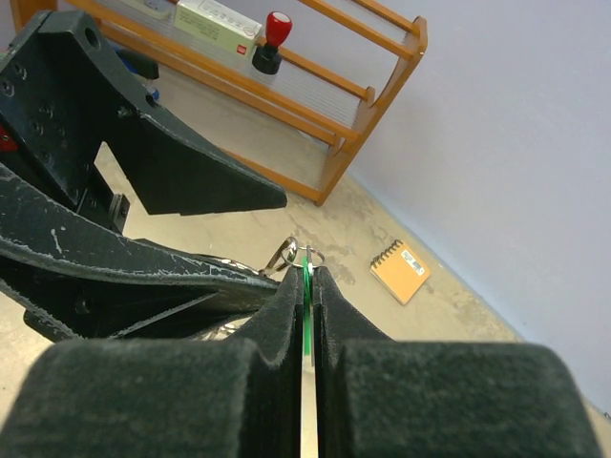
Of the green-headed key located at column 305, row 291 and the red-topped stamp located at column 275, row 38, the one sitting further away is the red-topped stamp.
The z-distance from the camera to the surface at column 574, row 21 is 467mm.
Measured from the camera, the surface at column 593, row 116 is 497mm away.
